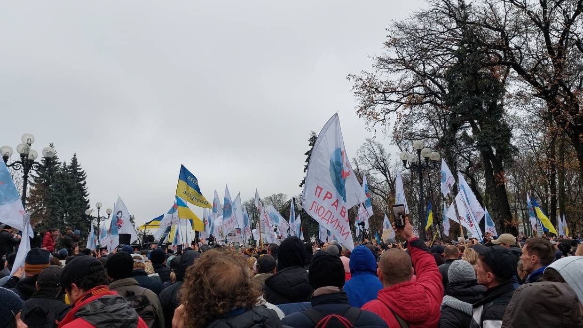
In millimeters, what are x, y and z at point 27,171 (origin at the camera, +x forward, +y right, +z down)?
(14727, -8894, 261)

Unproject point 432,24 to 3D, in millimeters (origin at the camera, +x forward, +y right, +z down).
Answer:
(26984, 8677, -8619)

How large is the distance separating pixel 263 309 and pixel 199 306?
1.28ft

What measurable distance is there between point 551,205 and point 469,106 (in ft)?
57.6

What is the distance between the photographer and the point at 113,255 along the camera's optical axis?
4602mm

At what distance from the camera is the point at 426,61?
92.5 ft

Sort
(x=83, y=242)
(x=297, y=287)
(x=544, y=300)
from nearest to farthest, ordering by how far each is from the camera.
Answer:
1. (x=544, y=300)
2. (x=297, y=287)
3. (x=83, y=242)

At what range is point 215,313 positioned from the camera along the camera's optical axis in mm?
2518

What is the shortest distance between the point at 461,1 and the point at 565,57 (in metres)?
7.41

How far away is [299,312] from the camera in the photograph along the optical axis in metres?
3.24

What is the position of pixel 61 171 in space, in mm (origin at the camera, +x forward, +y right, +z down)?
(52031, -27346, 922)

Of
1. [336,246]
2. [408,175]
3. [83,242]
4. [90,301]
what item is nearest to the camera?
[90,301]

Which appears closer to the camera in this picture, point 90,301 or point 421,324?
point 90,301

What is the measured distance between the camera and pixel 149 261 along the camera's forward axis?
8742mm

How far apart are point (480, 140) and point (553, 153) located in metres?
10.9

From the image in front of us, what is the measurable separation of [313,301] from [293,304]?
1227 millimetres

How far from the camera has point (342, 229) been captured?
6.49 metres

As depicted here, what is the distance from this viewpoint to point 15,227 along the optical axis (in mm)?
7340

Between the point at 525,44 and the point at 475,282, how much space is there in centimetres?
2403

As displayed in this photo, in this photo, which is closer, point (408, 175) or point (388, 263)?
point (388, 263)

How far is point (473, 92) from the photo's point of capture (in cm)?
2591

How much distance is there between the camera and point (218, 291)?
255cm

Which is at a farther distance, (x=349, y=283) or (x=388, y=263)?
(x=349, y=283)
